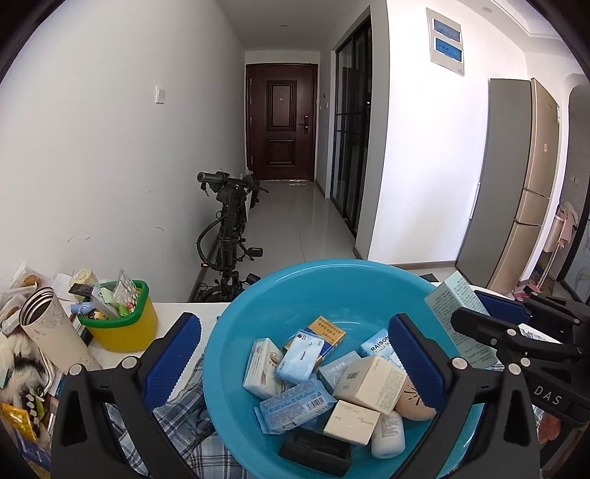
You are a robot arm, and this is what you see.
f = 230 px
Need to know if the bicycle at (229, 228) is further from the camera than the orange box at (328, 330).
yes
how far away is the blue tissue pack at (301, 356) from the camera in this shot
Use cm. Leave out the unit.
27.6
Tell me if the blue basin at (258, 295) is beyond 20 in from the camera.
no
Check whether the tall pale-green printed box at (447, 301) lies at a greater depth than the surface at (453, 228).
no
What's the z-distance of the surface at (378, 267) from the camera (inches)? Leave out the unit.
14.0
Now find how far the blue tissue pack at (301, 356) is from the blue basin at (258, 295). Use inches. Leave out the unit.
4.0
